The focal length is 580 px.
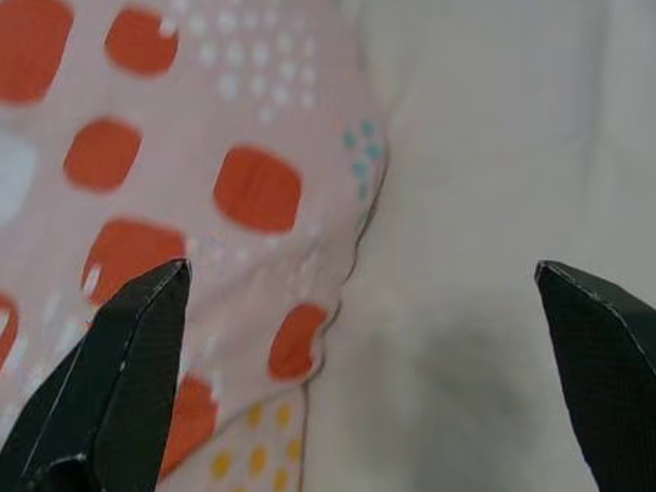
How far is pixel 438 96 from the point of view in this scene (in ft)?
1.541

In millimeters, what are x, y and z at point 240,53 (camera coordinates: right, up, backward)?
(-59, 131, -381)

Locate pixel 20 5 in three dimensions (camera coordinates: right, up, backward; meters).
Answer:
(-0.182, 0.142, -0.325)

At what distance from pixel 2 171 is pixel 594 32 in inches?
16.03

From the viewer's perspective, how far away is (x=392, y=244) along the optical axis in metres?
0.438

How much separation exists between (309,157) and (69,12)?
0.174 m

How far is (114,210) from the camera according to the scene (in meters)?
0.333

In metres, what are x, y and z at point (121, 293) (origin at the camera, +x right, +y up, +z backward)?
(-0.034, -0.008, -0.095)

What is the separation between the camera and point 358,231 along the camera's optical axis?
0.420m

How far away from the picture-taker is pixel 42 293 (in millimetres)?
316

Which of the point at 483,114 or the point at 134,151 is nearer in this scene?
the point at 134,151

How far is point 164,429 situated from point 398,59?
471 millimetres

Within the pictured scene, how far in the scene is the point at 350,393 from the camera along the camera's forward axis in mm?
409

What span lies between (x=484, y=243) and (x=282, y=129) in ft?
0.516

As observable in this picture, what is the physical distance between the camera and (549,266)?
0.115 meters

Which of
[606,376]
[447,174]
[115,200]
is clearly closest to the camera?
[606,376]

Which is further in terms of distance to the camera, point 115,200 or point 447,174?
point 447,174

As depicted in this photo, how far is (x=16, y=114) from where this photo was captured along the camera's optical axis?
320 millimetres

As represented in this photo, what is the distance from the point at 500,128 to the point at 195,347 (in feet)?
0.873

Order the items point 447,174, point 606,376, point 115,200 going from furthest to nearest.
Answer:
point 447,174, point 115,200, point 606,376

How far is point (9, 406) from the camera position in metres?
0.302

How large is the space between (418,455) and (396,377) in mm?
50

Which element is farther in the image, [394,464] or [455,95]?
[455,95]
